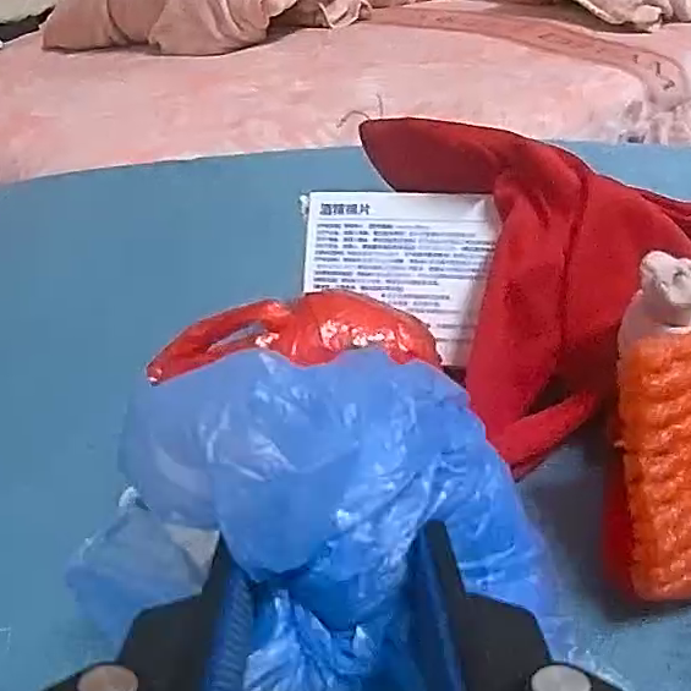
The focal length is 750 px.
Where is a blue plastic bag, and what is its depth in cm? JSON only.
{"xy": [318, 476], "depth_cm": 11.3}
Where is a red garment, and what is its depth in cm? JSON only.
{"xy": [576, 232], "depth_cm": 20.7}
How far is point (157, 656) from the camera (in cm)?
8.2
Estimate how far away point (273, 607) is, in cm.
10.9
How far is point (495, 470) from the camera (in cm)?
13.0
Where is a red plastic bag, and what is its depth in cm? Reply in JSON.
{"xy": [312, 327], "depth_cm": 19.6}
